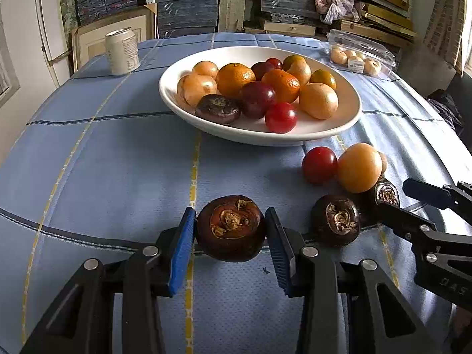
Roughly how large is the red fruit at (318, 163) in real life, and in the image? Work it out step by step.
True size ~ 3.1 cm
Edge pixels: (318, 146), (320, 184)
Size in the image = sqrt((320 - 318)**2 + (184 - 146)**2) = 38 px
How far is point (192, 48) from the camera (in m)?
0.42
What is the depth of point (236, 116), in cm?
19.7
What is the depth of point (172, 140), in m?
0.21
